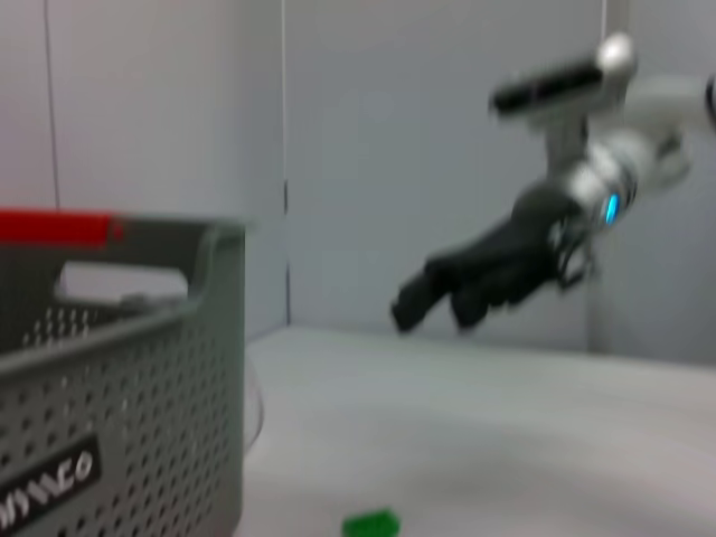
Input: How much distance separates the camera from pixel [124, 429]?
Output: 29.9 centimeters
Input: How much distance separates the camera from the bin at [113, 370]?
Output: 28.7 centimeters
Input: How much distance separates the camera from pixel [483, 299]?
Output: 39.6 centimeters
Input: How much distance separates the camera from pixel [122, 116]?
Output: 64.2 centimeters
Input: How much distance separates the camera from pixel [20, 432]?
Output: 24.6 centimeters
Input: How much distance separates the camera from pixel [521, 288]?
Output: 40.9 centimeters
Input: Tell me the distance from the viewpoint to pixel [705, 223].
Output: 78.2 centimeters
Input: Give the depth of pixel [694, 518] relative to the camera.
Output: 43.0 centimeters
